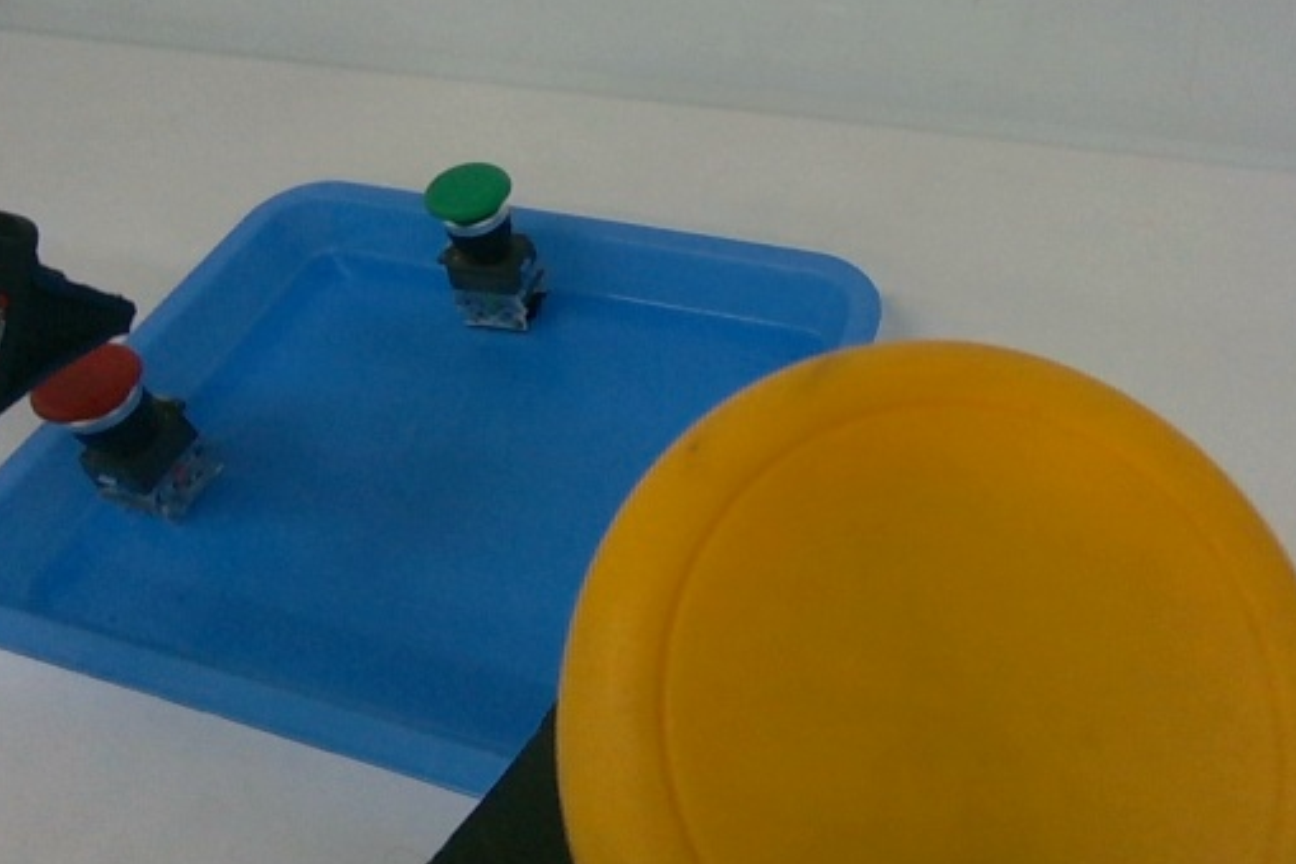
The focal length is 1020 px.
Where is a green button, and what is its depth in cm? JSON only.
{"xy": [466, 196], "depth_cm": 43.8}
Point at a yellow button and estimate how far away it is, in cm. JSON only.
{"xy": [938, 636], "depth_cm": 6.5}
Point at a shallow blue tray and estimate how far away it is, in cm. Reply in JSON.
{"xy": [364, 595], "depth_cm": 38.9}
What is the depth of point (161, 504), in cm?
40.9
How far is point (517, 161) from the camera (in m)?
0.592
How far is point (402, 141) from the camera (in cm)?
61.5
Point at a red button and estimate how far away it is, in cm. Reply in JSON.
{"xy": [92, 387], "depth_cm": 37.6}
